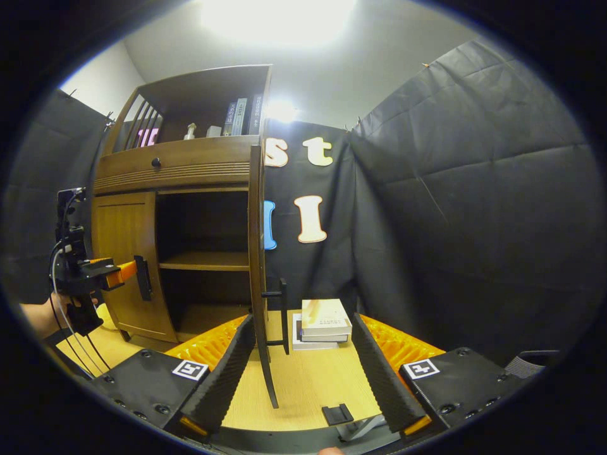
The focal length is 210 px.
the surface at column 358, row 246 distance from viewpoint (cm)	117.3
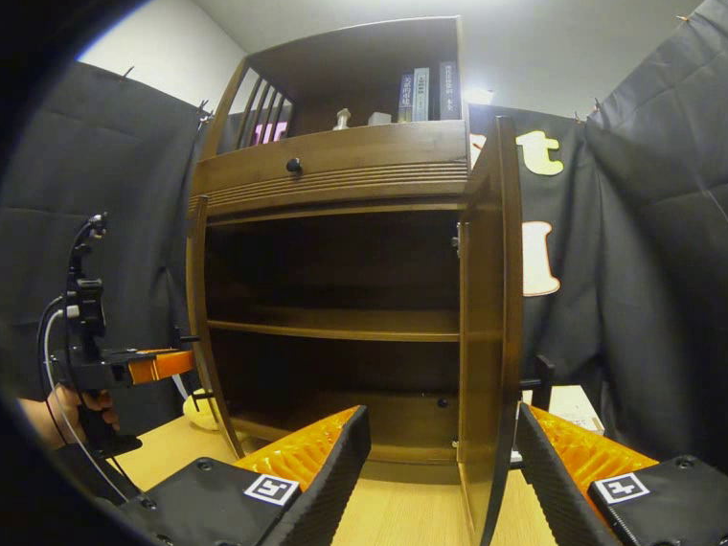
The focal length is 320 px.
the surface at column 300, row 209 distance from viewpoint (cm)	50.3
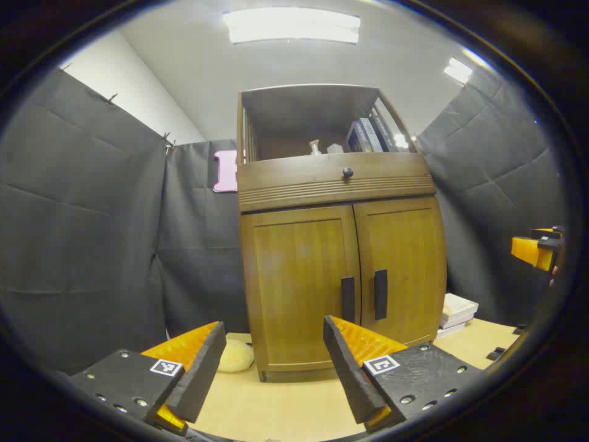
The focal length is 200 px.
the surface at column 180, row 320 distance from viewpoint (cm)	69.4
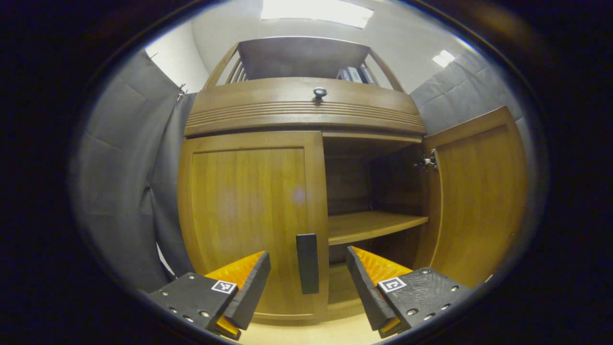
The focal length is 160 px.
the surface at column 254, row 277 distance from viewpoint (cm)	8.0
